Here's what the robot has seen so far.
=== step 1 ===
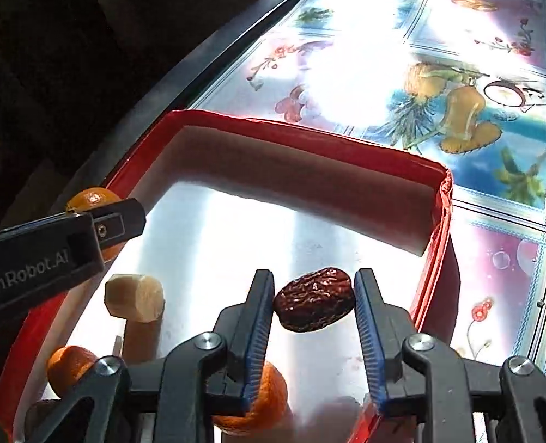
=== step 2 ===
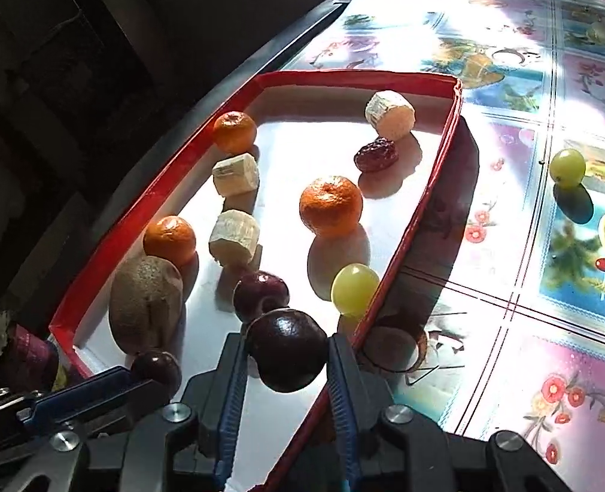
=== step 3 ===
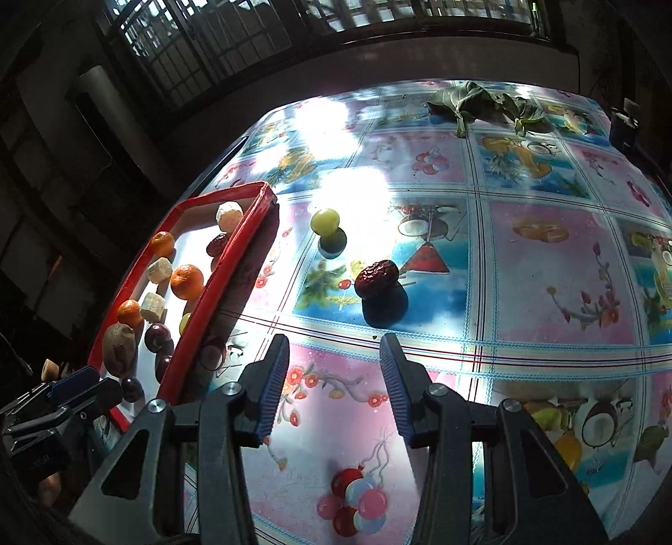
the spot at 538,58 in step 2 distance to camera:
10 inches.
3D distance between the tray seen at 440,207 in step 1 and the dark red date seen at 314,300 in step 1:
3 inches.
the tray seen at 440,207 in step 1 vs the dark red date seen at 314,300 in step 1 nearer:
The dark red date.
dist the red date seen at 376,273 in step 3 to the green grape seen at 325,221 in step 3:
3 inches.
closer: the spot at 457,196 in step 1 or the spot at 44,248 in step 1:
The spot at 44,248 in step 1.
